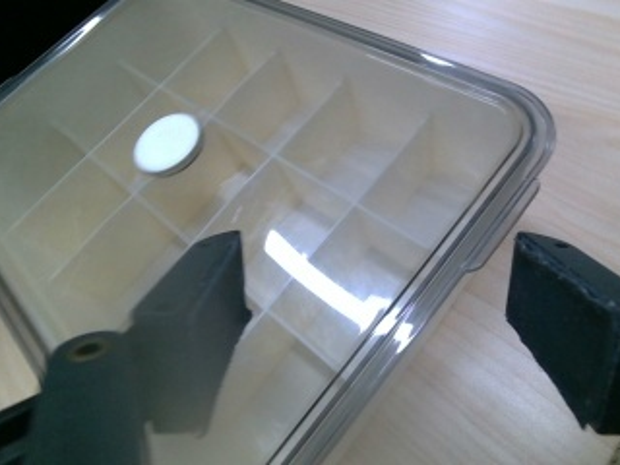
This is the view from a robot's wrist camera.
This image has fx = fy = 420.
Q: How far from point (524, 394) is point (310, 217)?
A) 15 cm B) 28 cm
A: A
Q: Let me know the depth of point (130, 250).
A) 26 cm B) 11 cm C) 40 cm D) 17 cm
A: A
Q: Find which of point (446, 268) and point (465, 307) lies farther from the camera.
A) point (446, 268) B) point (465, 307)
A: B
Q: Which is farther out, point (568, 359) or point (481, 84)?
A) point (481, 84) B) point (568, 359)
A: A
